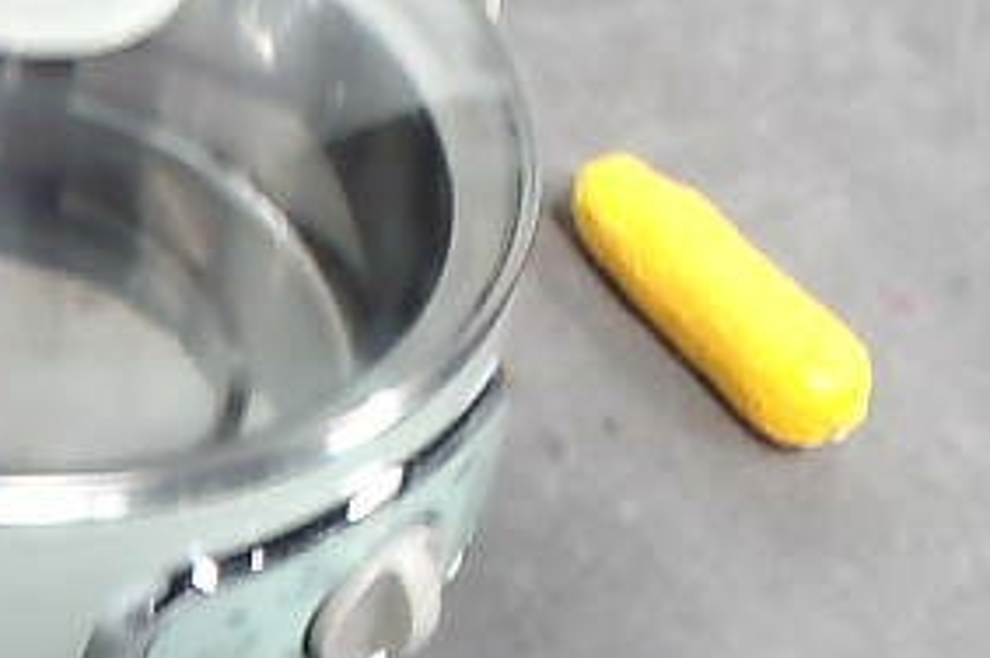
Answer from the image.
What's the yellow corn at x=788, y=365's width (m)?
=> That'd be about 0.045 m.
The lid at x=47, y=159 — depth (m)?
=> The depth is 0.433 m.
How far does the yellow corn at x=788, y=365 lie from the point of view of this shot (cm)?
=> 53.2 cm, roughly.
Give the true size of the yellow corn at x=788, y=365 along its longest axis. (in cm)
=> Approximately 13.7 cm.
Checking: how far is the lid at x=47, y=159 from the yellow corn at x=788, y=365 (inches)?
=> Just about 9.2 in.
